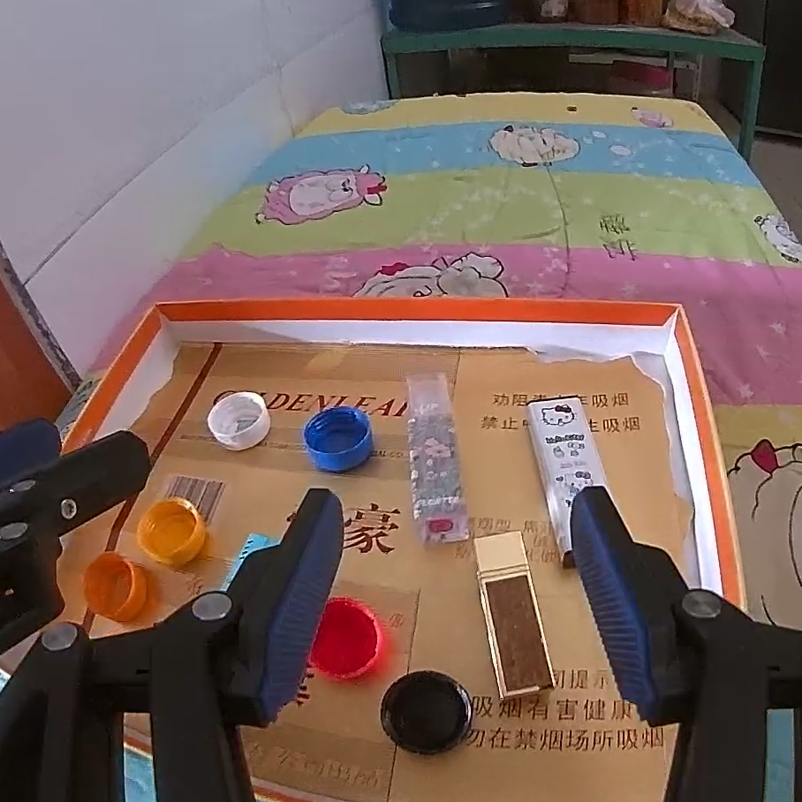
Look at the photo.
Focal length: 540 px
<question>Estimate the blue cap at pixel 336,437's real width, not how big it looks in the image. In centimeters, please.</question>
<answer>3.1 cm.</answer>
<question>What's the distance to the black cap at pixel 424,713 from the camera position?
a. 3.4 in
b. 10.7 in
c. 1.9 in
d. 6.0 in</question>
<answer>d</answer>
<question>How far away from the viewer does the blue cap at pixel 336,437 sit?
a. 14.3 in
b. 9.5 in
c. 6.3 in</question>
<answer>b</answer>
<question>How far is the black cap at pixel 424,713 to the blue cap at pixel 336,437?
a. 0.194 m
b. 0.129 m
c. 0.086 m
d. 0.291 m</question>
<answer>b</answer>
